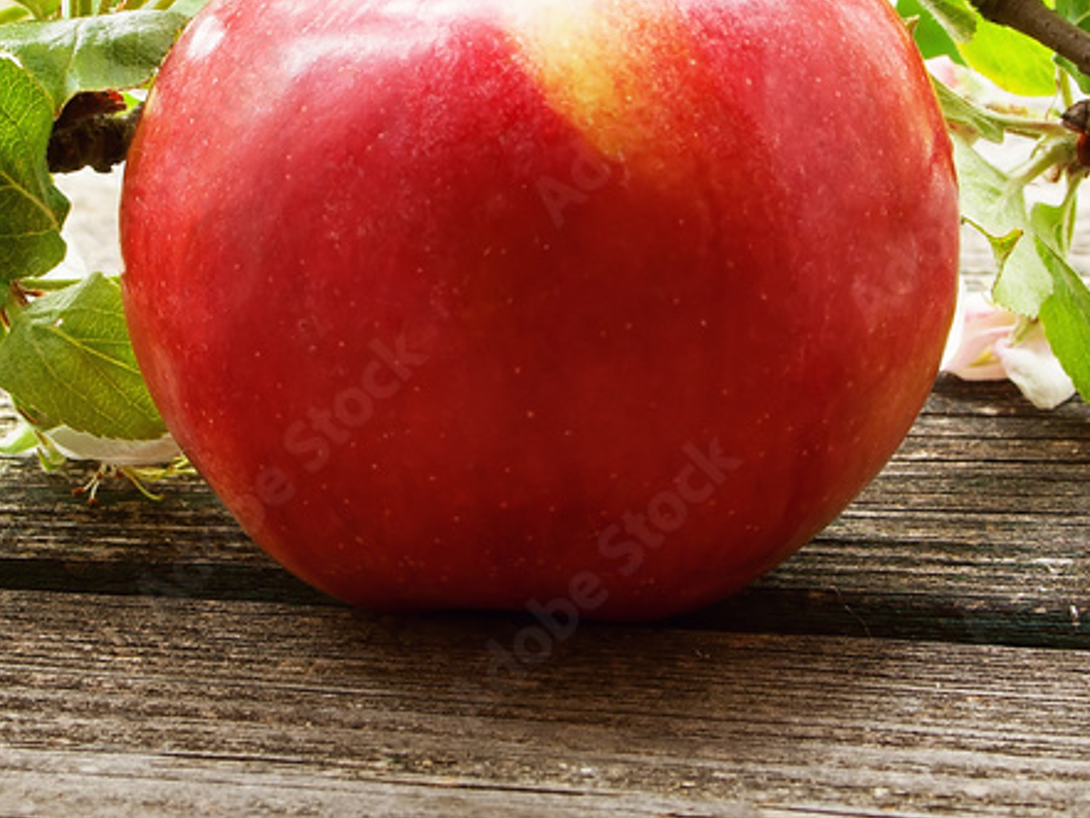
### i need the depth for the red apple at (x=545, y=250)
289 mm

